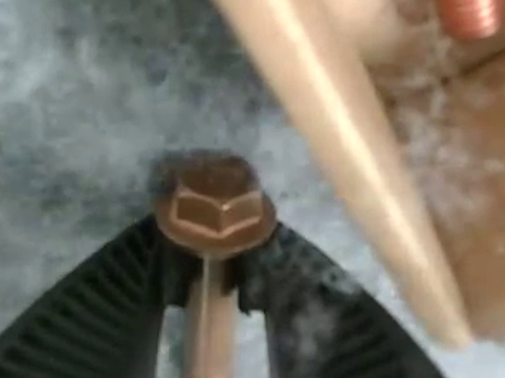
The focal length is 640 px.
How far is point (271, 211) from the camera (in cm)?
10.6
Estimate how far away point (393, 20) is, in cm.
10.1
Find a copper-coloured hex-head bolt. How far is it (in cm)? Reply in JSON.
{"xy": [216, 214], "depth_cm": 10.1}
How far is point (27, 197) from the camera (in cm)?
11.6
